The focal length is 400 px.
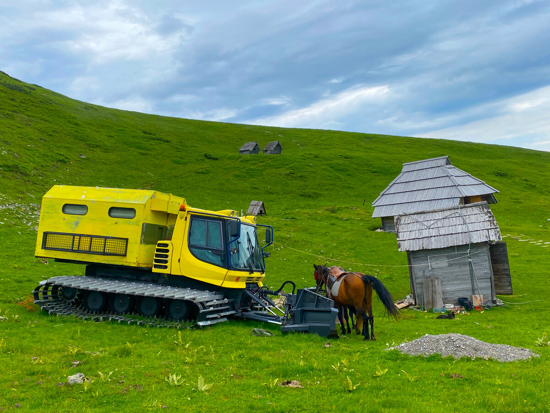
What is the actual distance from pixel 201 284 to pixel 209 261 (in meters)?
0.95

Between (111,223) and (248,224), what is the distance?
4.91 metres

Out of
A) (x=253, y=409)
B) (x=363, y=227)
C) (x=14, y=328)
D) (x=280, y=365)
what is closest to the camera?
(x=253, y=409)

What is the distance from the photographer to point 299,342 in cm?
1108

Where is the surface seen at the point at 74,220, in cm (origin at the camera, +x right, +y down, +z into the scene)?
(-739, 50, 1459)

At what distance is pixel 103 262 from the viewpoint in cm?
1415

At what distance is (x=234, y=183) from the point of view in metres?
64.6

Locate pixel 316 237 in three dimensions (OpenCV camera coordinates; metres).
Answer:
(3.82, 2.84, 36.81)

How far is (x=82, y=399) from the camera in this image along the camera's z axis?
6934mm

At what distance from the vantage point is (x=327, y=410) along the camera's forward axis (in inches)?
256

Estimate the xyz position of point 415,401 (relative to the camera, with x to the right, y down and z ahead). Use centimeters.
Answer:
(238, 330, 671)

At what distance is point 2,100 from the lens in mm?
69938

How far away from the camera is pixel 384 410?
20.8ft

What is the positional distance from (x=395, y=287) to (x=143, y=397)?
20.2 meters

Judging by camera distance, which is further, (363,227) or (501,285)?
(363,227)

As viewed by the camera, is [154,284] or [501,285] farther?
[501,285]

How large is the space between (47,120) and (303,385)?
7900cm

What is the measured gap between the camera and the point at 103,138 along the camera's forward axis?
7706 cm

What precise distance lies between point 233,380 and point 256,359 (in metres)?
1.47

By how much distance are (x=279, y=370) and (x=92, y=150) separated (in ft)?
225

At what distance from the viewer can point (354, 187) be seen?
67.1 metres

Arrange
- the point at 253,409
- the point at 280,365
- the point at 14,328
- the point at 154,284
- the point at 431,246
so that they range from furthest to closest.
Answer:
the point at 431,246
the point at 154,284
the point at 14,328
the point at 280,365
the point at 253,409

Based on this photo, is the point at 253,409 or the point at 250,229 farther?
the point at 250,229
